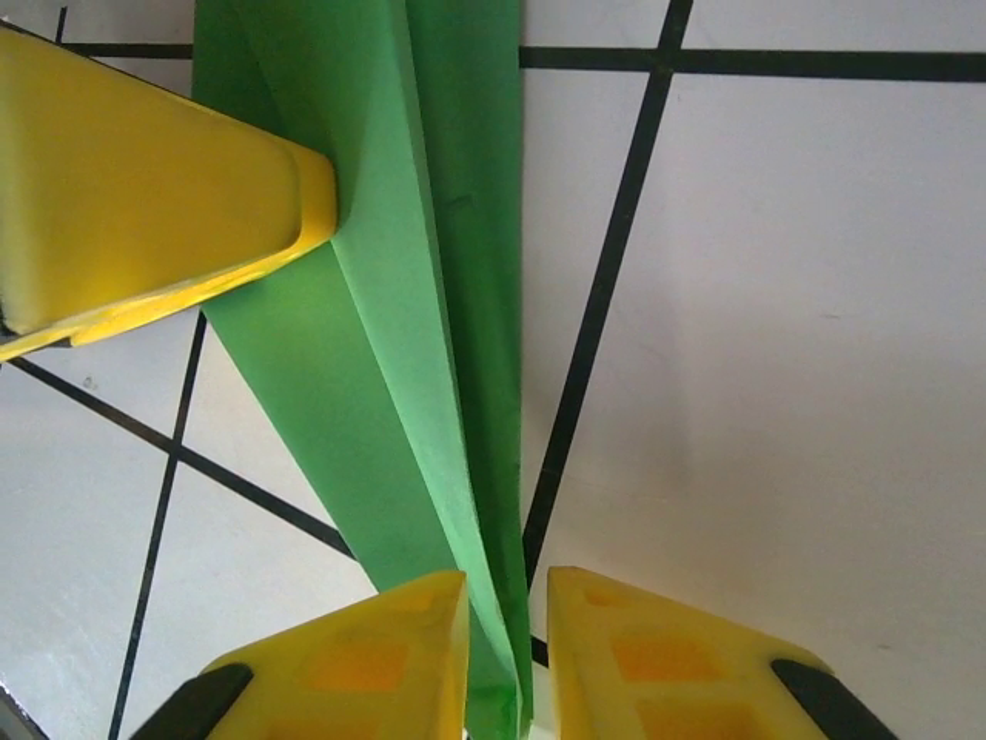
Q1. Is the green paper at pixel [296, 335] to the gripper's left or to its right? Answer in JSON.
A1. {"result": "left"}

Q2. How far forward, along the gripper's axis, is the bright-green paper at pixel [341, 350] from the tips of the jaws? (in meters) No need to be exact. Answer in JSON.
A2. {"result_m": 0.05}

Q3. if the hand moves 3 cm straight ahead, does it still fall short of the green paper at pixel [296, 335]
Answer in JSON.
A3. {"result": true}

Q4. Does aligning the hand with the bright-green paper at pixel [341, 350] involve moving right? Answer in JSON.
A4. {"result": false}

